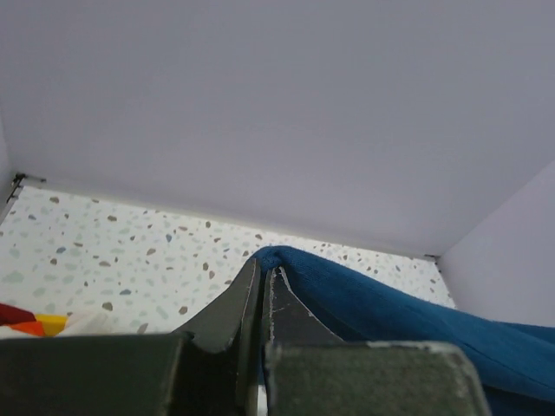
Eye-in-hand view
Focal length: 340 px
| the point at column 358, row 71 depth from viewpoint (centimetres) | 62.2 |
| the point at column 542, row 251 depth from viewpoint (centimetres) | 83.3 |
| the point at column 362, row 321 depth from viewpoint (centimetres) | 13.2 |
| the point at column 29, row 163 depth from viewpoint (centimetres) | 68.5 |
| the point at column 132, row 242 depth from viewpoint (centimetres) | 69.2 |
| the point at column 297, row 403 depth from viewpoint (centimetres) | 2.9 |
